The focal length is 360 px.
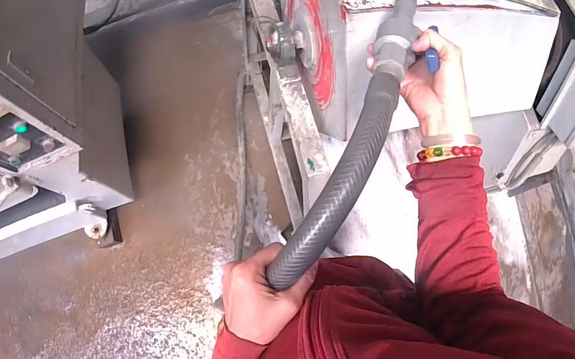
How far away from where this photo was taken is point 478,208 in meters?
0.311

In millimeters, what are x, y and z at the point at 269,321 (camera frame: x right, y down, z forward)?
(-16, 122, 295)

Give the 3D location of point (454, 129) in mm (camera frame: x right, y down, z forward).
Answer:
(161, -55, 325)

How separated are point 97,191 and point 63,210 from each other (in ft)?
0.544

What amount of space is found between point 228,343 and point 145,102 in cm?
142.1

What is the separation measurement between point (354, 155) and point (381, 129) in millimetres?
37

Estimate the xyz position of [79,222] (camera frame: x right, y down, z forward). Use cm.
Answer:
(-78.3, 12.7, 119.1)

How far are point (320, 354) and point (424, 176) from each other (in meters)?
0.211

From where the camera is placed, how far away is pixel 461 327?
269 mm

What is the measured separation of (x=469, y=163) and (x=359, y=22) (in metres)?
0.297

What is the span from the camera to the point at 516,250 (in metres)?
1.378

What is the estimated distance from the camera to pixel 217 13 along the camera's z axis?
1.639 metres

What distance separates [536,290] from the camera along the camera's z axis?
132.3 cm

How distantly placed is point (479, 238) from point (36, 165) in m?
0.870

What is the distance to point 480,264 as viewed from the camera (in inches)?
11.84

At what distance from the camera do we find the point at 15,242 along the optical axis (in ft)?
4.061

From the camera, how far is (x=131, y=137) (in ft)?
4.759

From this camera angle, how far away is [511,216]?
139.6 centimetres
